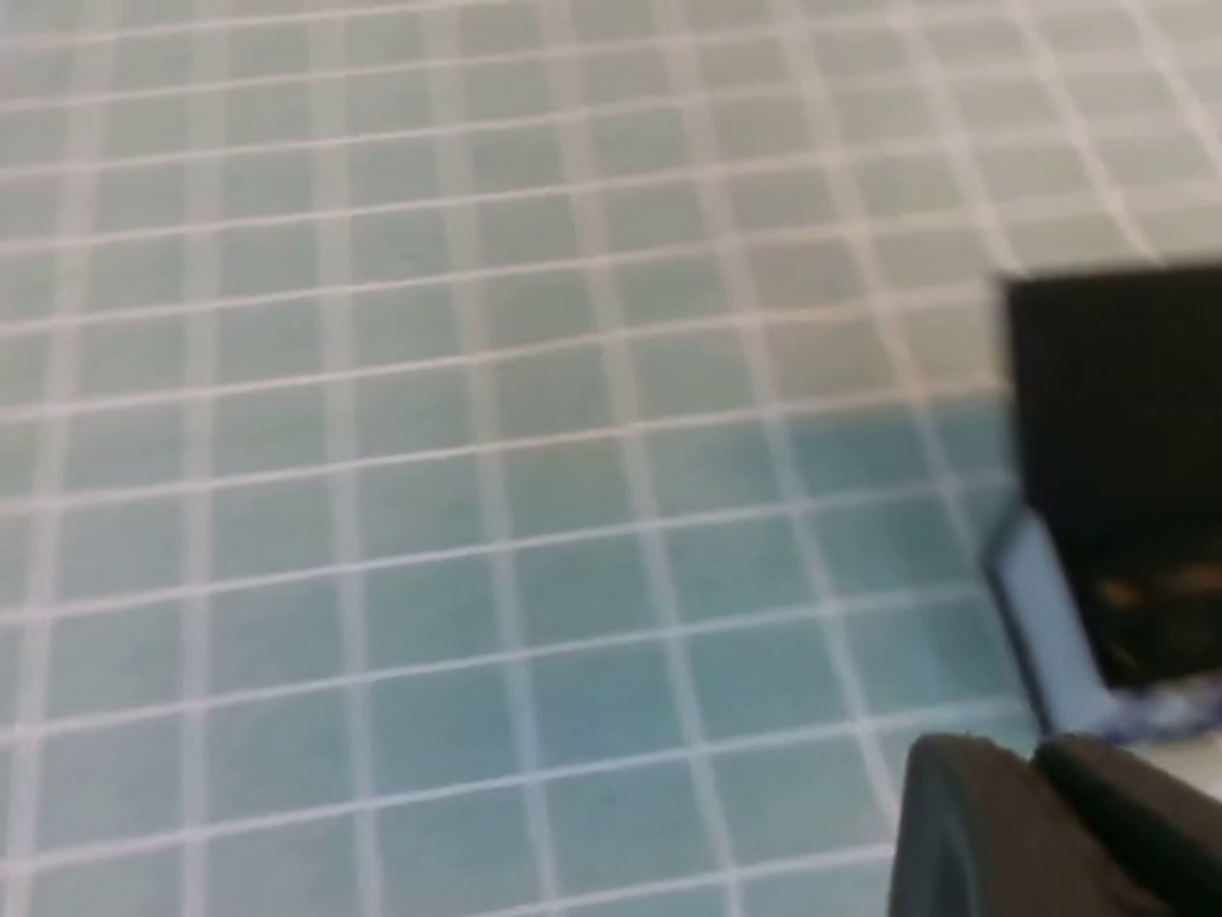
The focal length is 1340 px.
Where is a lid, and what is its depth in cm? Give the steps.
Pixel: (1116, 355)
Edge pixels: (1112, 274), (1132, 532)
Apparent size = √((1132 - 1112)² + (532 - 274)²) = 259 px
True size ≈ 7.5 cm
Distance = focal length · true size / apparent size = 1340 · 7.5 / 259 = 38.8 cm
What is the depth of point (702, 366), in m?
0.467
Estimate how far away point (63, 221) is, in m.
0.529
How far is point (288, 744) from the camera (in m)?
0.398
